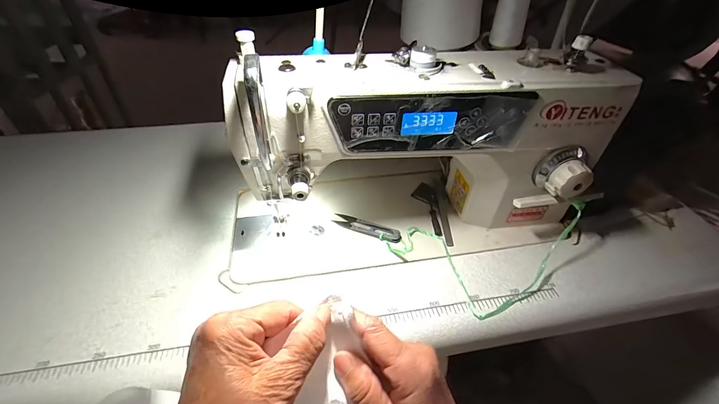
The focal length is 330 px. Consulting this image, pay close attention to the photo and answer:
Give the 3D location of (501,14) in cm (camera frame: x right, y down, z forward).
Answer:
(26.4, -34.9, 62.2)

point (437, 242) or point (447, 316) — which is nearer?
point (447, 316)

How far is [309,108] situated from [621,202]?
465 mm

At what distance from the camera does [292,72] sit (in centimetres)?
31.8

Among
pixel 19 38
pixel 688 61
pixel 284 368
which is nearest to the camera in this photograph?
pixel 284 368

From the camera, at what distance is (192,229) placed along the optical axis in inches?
17.85

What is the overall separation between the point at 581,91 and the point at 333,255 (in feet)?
1.090

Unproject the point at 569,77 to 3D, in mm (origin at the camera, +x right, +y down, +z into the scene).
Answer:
(217, -128, 344)

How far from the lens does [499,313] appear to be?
37.7 cm

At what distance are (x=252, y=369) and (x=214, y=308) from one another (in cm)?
21.6

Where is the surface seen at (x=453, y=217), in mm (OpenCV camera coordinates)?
(136, 22, 483)

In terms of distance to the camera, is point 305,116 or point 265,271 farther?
point 265,271

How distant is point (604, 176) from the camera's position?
1.639ft

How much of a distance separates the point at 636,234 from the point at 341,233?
15.77 inches

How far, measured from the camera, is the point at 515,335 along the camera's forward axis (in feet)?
1.238

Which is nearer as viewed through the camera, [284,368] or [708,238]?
[284,368]

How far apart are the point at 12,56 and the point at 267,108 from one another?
63.19 inches

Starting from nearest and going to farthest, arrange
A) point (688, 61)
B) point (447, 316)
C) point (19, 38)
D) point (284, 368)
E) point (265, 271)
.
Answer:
point (284, 368)
point (447, 316)
point (265, 271)
point (19, 38)
point (688, 61)

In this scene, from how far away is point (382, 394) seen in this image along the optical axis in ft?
0.699

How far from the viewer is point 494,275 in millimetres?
413

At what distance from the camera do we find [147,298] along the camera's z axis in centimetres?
37.6

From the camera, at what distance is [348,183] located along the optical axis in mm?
534

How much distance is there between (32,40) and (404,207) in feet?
5.579
